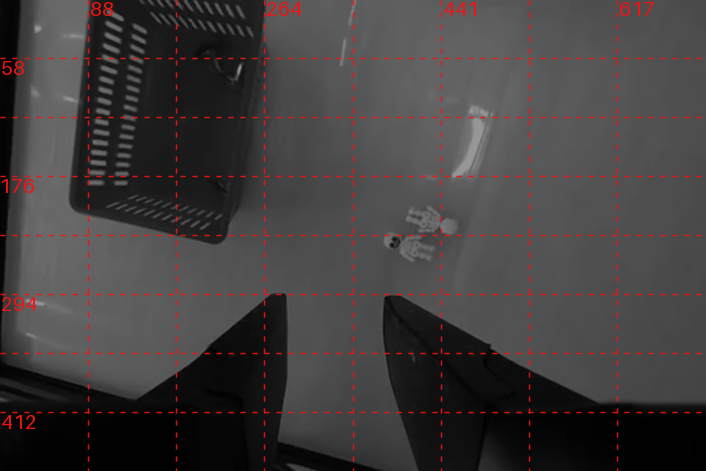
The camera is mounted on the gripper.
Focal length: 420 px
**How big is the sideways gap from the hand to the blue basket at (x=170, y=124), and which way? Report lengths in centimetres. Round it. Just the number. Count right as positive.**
-11

